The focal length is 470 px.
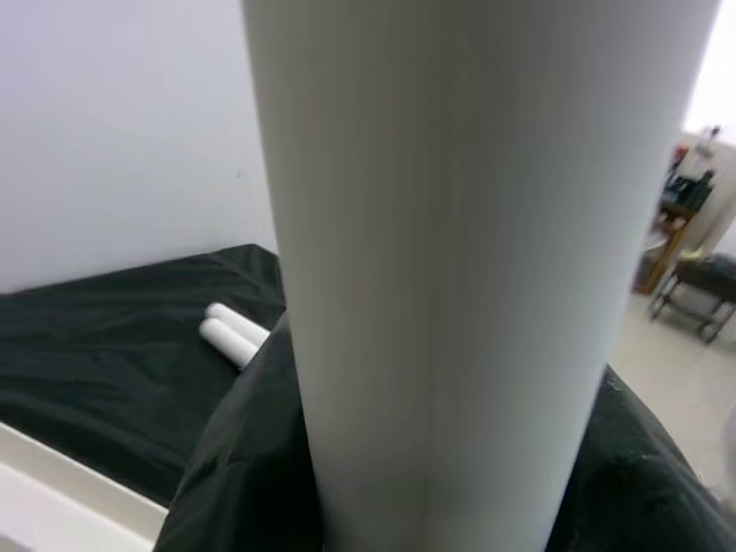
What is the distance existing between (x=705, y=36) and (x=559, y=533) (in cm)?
6.2

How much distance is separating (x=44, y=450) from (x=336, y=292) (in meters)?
0.363

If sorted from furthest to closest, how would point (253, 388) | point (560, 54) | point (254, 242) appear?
point (254, 242) > point (253, 388) > point (560, 54)

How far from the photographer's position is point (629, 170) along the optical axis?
52 millimetres

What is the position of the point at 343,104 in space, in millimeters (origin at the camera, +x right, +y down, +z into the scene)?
(-3, -18, 50)

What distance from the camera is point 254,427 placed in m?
0.060

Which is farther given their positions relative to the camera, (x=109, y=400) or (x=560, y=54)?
(x=109, y=400)

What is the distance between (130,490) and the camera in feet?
1.008

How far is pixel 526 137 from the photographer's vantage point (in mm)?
48

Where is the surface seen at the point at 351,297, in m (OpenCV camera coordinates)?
(-0.003, 0.003, 0.060)

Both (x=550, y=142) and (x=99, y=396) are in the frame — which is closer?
(x=550, y=142)

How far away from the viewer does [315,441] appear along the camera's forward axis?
6.1 centimetres

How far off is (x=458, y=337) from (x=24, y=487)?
0.353 metres

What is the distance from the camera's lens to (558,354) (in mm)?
61

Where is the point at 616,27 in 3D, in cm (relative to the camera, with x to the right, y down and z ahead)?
(2.3, -2.4, 4.4)

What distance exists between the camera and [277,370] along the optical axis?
6.7cm

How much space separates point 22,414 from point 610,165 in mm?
429

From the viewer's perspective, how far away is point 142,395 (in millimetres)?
402

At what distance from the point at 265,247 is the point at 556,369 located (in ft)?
2.438

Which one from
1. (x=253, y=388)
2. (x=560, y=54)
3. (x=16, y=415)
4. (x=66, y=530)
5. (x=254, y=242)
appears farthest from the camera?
(x=254, y=242)

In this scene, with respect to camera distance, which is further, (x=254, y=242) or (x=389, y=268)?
(x=254, y=242)

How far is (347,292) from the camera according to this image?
2.36 inches
